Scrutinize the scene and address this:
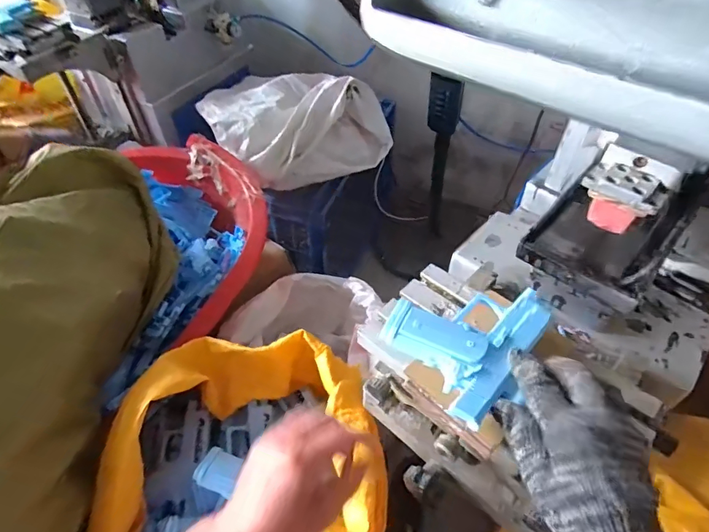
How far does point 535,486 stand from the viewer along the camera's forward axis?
282 mm

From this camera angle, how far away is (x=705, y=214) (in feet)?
1.878

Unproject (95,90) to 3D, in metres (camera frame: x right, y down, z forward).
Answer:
(-0.778, -0.526, 1.309)

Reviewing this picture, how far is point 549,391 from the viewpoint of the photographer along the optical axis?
1.000 feet

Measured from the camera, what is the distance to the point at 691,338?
0.492 metres

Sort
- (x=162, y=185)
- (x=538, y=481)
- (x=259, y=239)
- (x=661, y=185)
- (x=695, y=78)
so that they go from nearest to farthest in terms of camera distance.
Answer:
(x=695, y=78) < (x=538, y=481) < (x=661, y=185) < (x=259, y=239) < (x=162, y=185)

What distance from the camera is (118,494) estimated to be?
1.580 feet

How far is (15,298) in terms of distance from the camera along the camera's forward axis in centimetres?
50.9

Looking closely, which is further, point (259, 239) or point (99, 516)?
point (259, 239)

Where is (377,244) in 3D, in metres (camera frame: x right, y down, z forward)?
(0.102, -0.093, 1.902)

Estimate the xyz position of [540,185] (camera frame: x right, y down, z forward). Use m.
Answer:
(0.295, -0.128, 0.691)

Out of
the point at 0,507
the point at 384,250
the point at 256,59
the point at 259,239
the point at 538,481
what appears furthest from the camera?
the point at 384,250

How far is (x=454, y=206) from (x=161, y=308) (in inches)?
51.68

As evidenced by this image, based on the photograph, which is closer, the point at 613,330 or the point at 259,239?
the point at 613,330

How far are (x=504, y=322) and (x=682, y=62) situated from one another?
25.0 centimetres

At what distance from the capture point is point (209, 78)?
4.601 ft

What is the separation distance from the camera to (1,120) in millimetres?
1425

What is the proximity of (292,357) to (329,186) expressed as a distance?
0.857 m

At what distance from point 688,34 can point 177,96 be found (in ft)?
4.663

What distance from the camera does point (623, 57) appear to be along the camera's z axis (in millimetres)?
161

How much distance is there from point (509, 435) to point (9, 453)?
18.34 inches

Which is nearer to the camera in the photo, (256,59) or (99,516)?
(99,516)

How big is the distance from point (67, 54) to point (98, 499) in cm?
103.9
